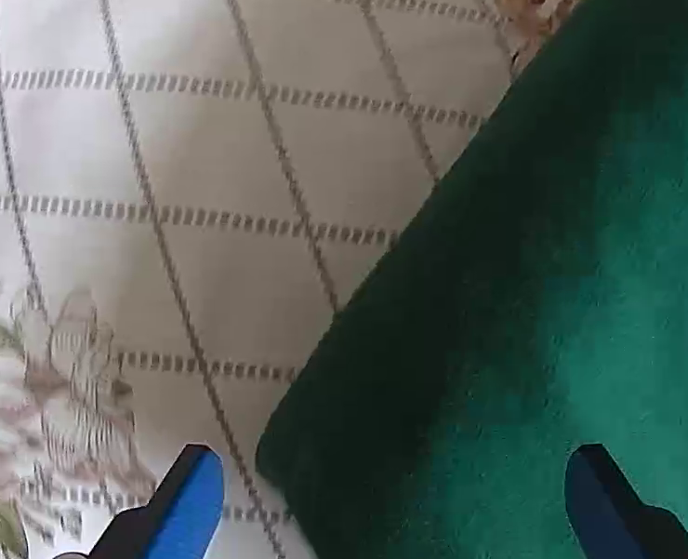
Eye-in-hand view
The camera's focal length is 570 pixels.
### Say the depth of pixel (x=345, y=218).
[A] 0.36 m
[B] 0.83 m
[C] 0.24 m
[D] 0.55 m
C

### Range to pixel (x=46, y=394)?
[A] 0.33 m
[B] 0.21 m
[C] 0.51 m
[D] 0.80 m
B

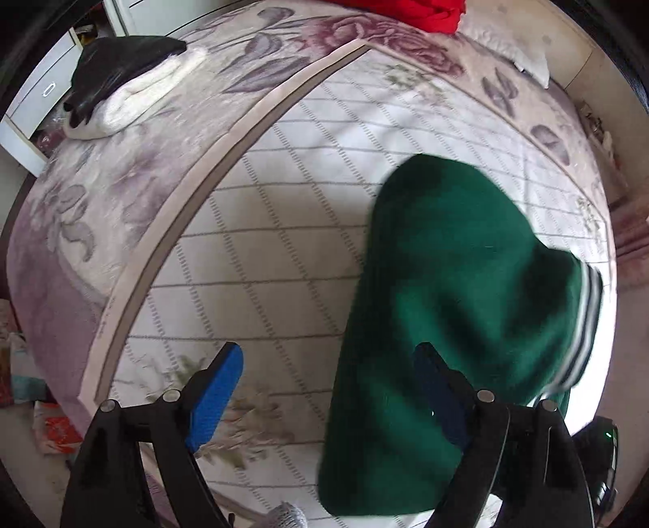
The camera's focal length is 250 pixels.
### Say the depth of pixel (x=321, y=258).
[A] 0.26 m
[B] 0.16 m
A

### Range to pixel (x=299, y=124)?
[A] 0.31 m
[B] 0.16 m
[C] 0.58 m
A

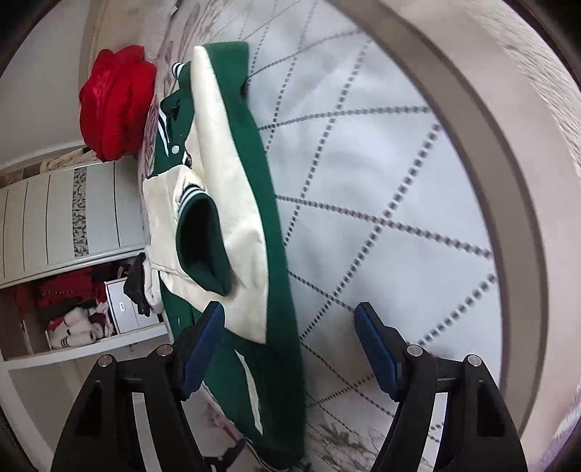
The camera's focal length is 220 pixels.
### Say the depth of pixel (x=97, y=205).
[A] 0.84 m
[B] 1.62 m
B

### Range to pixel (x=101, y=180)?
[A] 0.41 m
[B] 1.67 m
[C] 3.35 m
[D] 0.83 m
B

